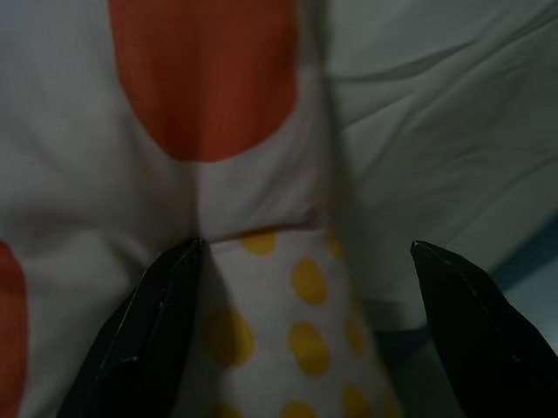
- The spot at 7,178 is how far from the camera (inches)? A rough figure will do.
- ~3 in.
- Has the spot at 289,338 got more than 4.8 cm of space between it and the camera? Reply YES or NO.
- YES.
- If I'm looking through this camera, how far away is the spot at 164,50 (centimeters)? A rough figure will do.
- ~9 cm.
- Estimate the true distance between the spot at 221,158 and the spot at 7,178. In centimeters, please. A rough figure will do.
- ~5 cm.
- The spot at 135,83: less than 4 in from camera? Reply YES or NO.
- YES.
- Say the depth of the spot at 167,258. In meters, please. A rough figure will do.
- ~0.09 m.
